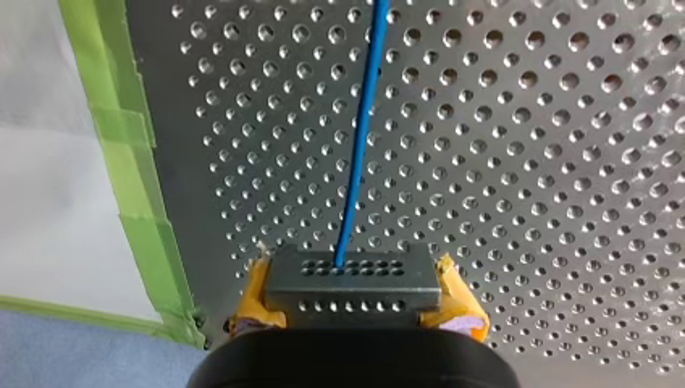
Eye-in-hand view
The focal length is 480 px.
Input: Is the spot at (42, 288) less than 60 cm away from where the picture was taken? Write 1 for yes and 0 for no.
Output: 1
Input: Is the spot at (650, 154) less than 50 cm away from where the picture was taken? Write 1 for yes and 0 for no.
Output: 1
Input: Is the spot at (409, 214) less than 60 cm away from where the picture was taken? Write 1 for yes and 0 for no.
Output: 1
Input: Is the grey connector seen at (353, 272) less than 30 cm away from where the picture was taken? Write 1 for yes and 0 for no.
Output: 1
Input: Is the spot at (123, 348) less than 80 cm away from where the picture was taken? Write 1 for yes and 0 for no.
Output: 1
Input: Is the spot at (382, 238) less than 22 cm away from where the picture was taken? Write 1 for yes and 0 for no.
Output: 0
